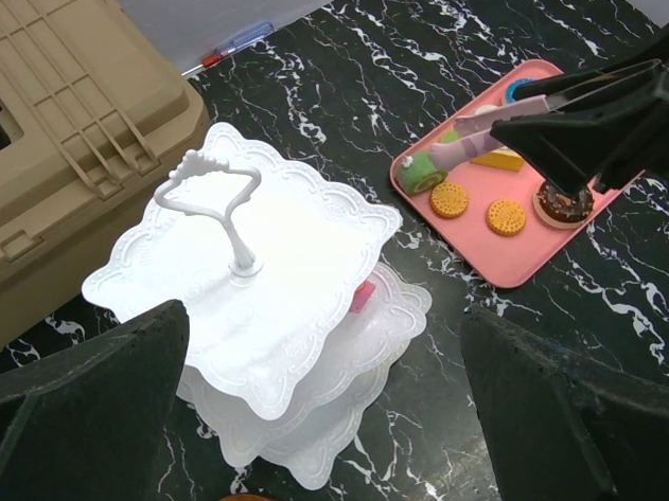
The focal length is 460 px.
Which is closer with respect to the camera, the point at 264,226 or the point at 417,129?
the point at 264,226

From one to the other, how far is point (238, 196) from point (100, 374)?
0.14m

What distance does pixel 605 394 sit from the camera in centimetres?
7.6

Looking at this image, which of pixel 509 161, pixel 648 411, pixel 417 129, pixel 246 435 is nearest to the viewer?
pixel 648 411

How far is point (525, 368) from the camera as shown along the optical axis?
3.99 inches

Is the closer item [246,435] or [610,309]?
[246,435]

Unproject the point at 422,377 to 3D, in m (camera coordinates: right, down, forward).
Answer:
(0.098, 0.142, 0.513)

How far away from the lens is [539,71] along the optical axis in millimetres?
657

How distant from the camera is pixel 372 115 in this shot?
63.4 cm

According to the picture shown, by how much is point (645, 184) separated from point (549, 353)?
627 mm

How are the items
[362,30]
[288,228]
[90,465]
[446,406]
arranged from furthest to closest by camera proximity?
1. [362,30]
2. [446,406]
3. [288,228]
4. [90,465]

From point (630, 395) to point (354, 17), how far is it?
2.391 ft

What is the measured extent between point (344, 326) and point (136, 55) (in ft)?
0.97

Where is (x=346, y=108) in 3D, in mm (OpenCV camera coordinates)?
(16, -197, 639)

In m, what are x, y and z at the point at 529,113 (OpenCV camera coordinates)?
(0.157, -0.110, 0.370)

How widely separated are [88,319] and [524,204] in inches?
21.65

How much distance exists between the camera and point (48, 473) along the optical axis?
0.07 m

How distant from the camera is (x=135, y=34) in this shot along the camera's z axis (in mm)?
428

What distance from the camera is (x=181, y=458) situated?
48.1 cm

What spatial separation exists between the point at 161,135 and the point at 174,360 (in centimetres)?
31.5

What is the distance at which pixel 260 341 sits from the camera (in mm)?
270

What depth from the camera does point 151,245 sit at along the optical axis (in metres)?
0.29

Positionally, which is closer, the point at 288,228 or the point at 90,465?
the point at 90,465
